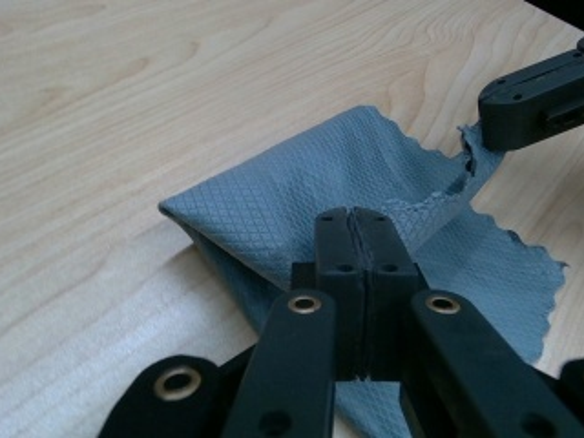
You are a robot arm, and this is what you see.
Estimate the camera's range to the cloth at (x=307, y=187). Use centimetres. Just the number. 15.6
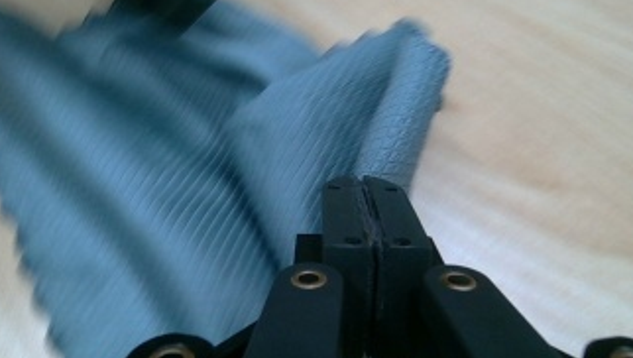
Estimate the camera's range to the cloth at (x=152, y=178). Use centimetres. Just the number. 14.9
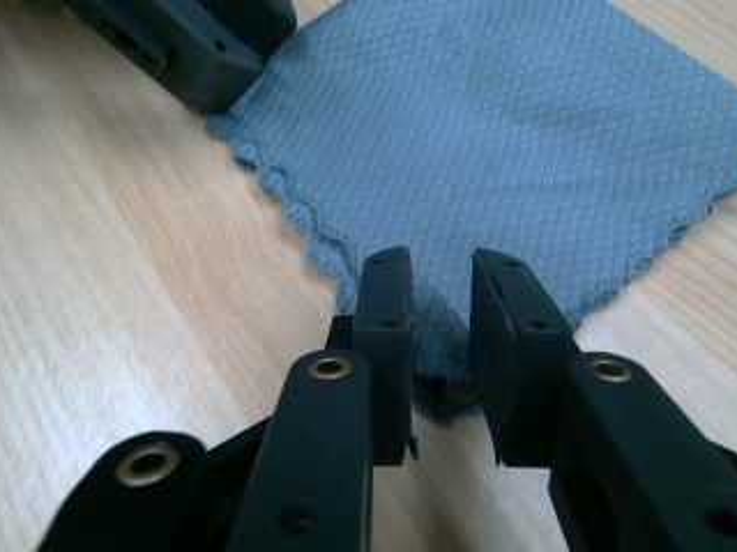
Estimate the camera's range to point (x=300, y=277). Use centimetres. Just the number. 12.1
